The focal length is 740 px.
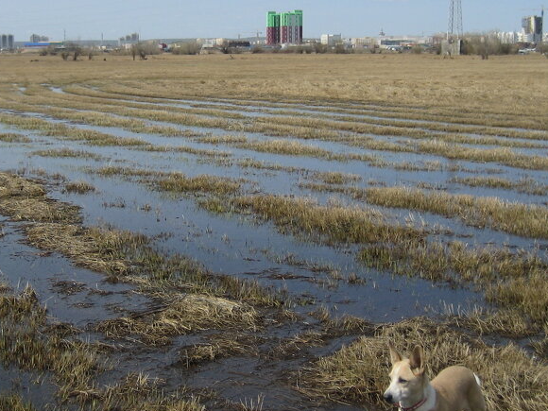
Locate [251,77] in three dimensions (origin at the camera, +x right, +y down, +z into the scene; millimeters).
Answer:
(-1982, -11127, 64360)

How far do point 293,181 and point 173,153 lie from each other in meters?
5.83

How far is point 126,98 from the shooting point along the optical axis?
45.2 m

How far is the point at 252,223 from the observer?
45.6 ft

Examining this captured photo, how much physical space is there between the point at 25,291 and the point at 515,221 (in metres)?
9.06

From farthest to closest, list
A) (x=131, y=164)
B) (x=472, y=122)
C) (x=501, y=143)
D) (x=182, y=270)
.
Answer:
(x=472, y=122) > (x=501, y=143) > (x=131, y=164) > (x=182, y=270)

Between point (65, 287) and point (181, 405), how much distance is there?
393 centimetres

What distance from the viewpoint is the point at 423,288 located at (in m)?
10.4

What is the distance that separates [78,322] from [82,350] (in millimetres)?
944

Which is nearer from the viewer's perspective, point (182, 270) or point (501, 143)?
point (182, 270)

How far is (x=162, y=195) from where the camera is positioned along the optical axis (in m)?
16.4

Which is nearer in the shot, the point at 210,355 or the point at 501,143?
the point at 210,355

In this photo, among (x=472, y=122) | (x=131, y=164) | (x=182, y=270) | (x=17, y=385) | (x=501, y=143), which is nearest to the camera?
(x=17, y=385)

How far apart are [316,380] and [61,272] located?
4777 millimetres

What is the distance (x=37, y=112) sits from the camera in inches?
1409

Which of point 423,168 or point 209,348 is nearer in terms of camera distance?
point 209,348

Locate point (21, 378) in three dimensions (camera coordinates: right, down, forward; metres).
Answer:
(-2.51, 1.72, 7.16)

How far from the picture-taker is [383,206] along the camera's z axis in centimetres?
1560

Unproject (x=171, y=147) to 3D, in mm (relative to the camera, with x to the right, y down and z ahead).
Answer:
(-3346, -1877, 23815)

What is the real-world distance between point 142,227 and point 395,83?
4216 centimetres

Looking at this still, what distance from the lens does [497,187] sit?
18.1 meters

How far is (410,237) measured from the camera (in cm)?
1291

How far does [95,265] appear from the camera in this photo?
421 inches
